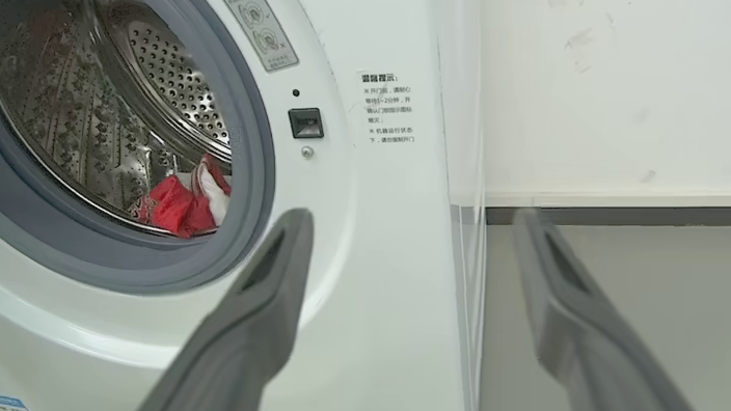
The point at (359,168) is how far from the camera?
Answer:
The depth is 0.353 m.
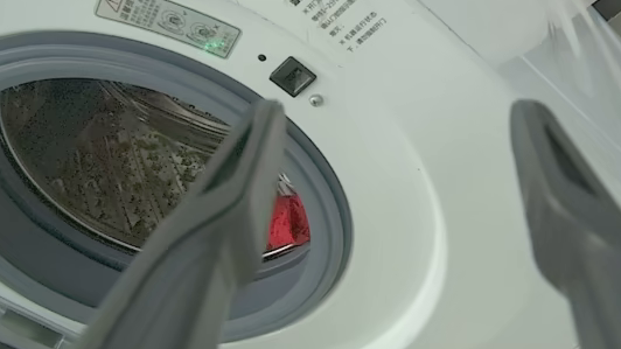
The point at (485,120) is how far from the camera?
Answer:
The depth is 0.344 m.
